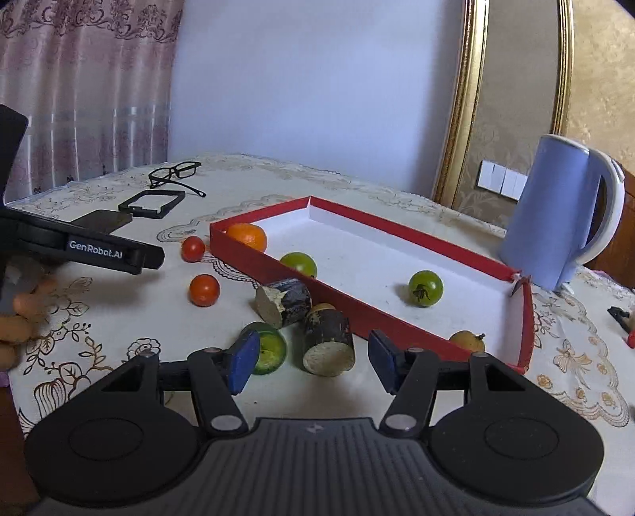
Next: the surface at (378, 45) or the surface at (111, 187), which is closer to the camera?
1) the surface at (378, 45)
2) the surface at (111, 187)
2)

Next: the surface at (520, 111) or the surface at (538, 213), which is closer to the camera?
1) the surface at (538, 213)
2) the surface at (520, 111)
1)

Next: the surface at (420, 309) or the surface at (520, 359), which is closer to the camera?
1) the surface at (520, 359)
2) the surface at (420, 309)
1)

